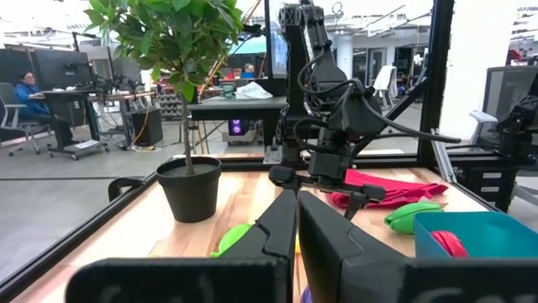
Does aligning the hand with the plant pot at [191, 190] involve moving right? No.
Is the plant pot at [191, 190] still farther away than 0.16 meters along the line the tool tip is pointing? Yes.
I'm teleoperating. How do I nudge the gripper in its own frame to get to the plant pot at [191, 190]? Left by 0.155 meters, down by 0.173 meters and forward by 0.340 meters.
